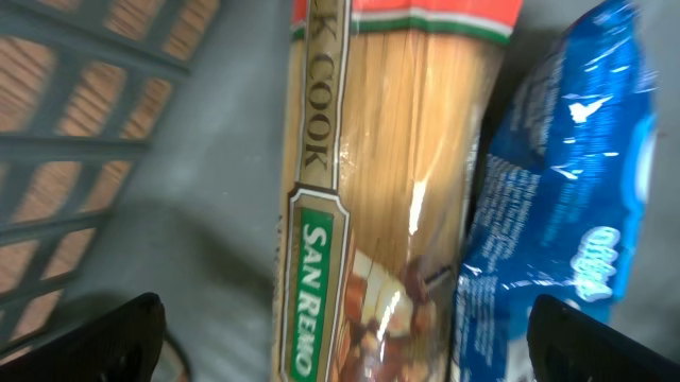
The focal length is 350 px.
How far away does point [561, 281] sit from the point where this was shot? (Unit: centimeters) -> 10.6 centimeters.
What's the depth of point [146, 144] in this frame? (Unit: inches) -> 5.5 inches.
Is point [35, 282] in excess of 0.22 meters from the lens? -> No.
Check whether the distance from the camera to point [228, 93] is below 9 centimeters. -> No.
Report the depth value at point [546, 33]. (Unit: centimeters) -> 13.4 centimeters.
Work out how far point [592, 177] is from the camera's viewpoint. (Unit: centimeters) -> 9.6 centimeters.
